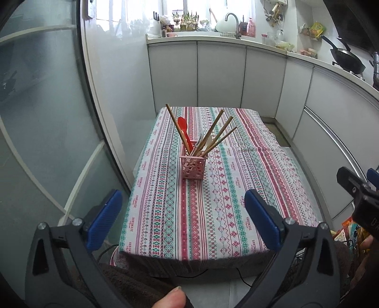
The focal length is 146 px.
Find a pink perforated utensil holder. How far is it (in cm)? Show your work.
Position in the image: (193, 165)
Edges: (181, 161), (204, 165)
Size in the image = √((204 - 181)² + (165 - 161)²) = 23 px
Real size ≈ 6.4 cm
Distance = focal length × real size / size in the image = 146 × 6.4 / 23 = 40.6 cm
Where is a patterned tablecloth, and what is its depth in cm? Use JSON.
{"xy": [227, 189], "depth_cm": 39.1}
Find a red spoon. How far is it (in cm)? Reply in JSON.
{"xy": [184, 127], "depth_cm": 38.9}
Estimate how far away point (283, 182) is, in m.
0.389
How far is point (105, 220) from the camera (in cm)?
8.2
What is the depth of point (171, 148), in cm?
50.2
